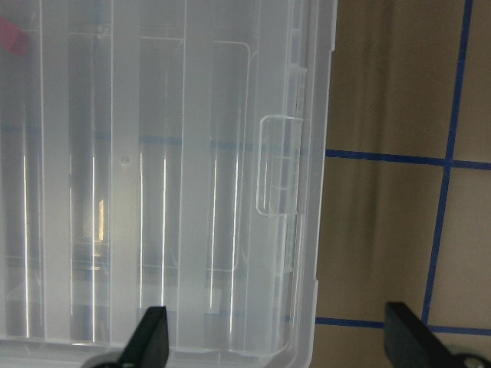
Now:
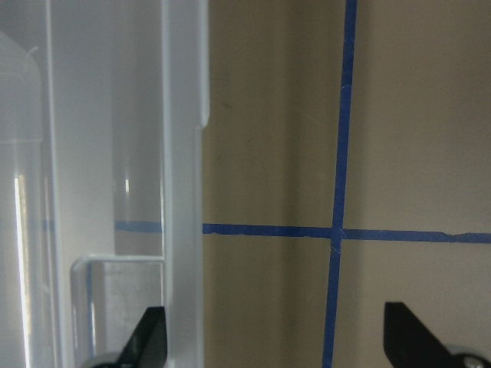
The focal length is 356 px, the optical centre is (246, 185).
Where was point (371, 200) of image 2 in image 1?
[473, 140]
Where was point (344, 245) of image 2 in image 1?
[452, 171]
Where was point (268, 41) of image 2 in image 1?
[411, 28]
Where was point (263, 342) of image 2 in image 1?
[390, 238]
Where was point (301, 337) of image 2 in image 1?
[417, 236]
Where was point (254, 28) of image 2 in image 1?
[401, 18]
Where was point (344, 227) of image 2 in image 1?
[453, 158]
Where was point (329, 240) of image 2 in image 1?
[442, 167]
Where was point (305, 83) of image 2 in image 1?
[434, 57]
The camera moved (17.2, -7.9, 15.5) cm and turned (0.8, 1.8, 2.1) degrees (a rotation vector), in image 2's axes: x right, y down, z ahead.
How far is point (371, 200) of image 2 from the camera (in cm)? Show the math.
Same point in image 1: (473, 140)
Lens distortion: small
Without the rotation = (473, 140) rotated by (-0.8, -1.8, -2.1) degrees = (456, 138)
Shift in x = 456 - 371 = 85 px
Pixels from centre = 456 - 246 = 210 px
Depth = (focal length * move right - pixels from centre * move ahead) / shift = (356 * 17.2 - 210 * 15.5) / 85 = (6123.2 - 3255) / 85 = 2868.2 / 85 = 33.7 cm
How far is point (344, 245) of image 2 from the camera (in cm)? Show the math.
Same point in image 1: (452, 171)
Lens distortion: small
Without the rotation = (452, 171) rotated by (-0.8, -1.8, -2.1) degrees = (437, 169)
Shift in x = 437 - 344 = 93 px
Pixels from centre = 437 - 246 = 191 px
Depth = (focal length * move right - pixels from centre * move ahead) / shift = (356 * 17.2 - 191 * 15.5) / 93 = (6123.2 - 2960.5) / 93 = 3162.7 / 93 = 34.0 cm
